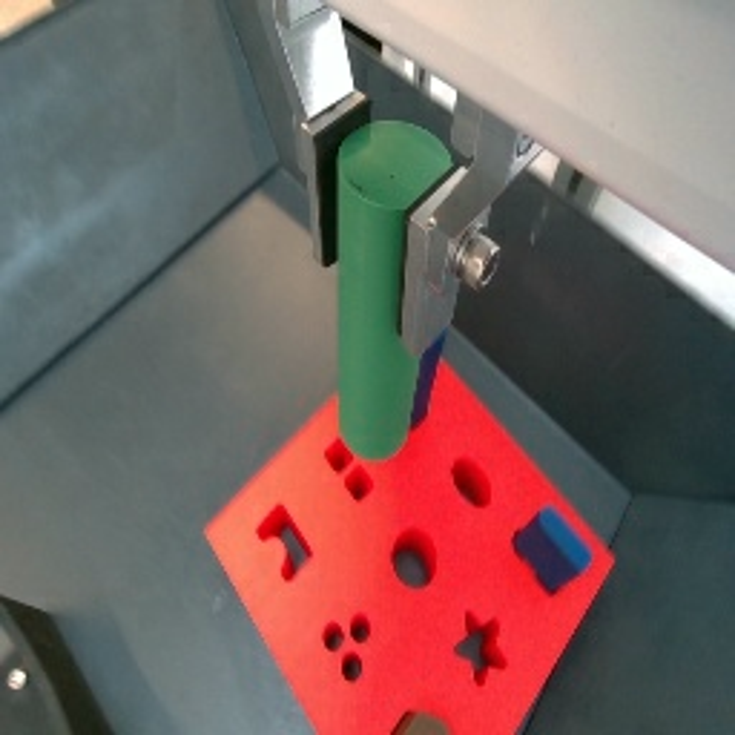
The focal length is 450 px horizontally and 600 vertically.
Query: How far is the surface at 35,153 from me, looking through this camera in inches? Number only.
Result: 17.6
Query: Need the farther of the surface at 552,523 and the surface at 371,150 from the camera.
Result: surface at 552,523
Query: What's the camera depth reading for the surface at 572,687 in inches? Number only.
Result: 13.6
Query: What's the distance to the surface at 610,558 from the camera position in inches? Number only.
Result: 13.8
Query: depth of the surface at 130,501
In inches, please. Number only.
Result: 16.1
Query: How far away from the viewer does the surface at 58,211 sit in inches? Number only.
Result: 18.0
Query: How far apart, point to point, are the surface at 35,153 and the surface at 610,558 in inches? Number only.
Result: 23.6
